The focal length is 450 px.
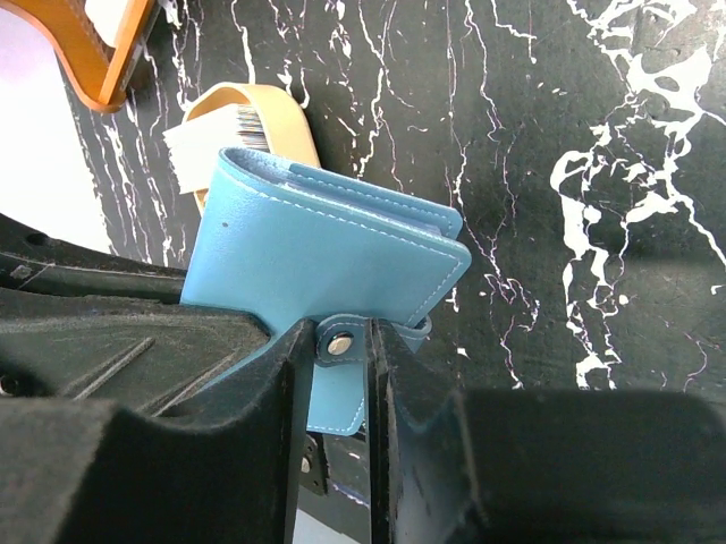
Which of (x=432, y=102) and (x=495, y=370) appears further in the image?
(x=495, y=370)

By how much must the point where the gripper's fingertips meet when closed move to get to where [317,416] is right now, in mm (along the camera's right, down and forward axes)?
(-10, 36, 19)

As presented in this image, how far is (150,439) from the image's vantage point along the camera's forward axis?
0.03 meters

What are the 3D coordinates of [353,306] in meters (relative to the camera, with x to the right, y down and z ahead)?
(-0.003, 0.009, 0.139)

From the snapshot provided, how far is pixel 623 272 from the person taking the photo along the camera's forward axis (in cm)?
20.7

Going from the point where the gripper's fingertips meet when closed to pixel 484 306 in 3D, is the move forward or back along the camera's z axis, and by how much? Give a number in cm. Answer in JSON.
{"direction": "forward", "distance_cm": 10.9}

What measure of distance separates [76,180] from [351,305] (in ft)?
1.89

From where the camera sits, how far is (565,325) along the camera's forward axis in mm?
232

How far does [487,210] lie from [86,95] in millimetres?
389

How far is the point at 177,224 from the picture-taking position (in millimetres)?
453

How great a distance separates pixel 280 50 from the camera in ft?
0.98

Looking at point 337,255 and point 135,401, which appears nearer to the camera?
point 337,255

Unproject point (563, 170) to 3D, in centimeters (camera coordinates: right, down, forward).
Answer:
(9.5, -5.0, 21.1)

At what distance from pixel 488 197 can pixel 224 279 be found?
0.516ft

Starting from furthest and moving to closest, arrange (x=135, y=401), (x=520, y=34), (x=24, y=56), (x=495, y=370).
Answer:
1. (x=24, y=56)
2. (x=495, y=370)
3. (x=520, y=34)
4. (x=135, y=401)

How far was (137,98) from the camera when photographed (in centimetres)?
42.9

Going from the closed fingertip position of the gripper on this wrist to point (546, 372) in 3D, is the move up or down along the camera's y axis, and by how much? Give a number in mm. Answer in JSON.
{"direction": "down", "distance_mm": 37}

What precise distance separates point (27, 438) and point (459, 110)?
237 millimetres

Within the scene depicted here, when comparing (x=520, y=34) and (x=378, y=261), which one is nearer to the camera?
(x=378, y=261)

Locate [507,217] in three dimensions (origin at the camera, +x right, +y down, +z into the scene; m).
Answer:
(0.076, -0.031, 0.235)

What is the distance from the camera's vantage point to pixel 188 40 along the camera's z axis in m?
0.36

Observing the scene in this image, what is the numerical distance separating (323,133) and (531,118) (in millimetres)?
137

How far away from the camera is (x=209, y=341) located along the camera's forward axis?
142 millimetres

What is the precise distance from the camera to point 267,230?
0.12 metres

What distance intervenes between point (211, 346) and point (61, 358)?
0.05 meters

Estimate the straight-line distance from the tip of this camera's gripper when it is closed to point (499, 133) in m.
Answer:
0.14

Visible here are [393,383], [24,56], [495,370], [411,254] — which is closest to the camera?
[393,383]
